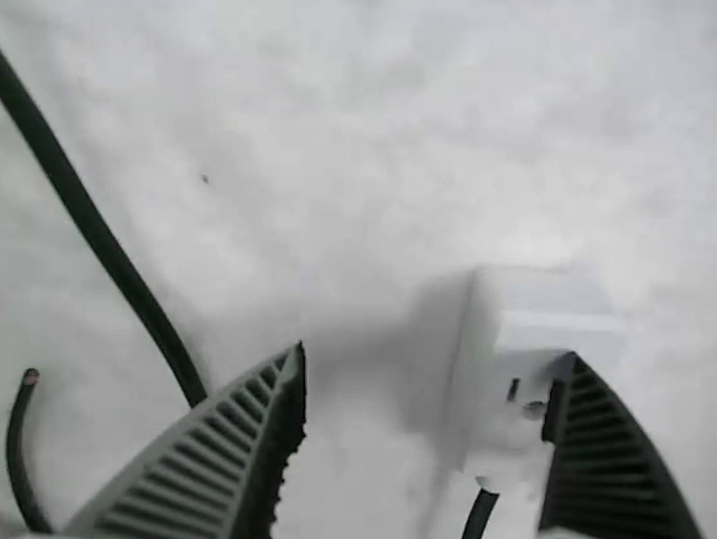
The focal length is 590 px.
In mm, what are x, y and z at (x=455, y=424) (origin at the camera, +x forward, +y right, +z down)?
(155, 25, 40)

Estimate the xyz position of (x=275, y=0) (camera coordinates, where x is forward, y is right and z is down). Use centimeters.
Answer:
(10.9, -1.5, -5.0)

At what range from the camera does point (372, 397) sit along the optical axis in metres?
0.159

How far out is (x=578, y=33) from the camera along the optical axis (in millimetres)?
116

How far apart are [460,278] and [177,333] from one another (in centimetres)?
7.0

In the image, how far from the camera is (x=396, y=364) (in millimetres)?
154

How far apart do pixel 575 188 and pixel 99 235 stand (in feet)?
0.343

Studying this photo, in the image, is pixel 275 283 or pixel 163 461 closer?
pixel 163 461

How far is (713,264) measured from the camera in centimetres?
14.6

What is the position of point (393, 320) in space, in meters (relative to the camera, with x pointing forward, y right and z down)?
(0.147, 0.009, 0.013)

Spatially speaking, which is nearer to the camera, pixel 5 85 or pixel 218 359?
pixel 5 85

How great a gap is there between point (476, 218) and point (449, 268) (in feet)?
0.045

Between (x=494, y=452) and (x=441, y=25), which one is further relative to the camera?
(x=494, y=452)

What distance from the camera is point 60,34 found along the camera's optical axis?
110 mm

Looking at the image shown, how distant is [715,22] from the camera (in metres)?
0.118

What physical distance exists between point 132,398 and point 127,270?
0.041m

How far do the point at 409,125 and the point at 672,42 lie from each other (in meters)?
0.054

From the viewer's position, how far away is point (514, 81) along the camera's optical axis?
12.0 cm

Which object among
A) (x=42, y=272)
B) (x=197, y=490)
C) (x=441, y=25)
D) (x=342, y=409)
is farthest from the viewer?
(x=342, y=409)

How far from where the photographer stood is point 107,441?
16.0 centimetres

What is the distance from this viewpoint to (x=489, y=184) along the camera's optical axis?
0.131 metres

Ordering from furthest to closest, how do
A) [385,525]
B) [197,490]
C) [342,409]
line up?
[385,525] → [342,409] → [197,490]
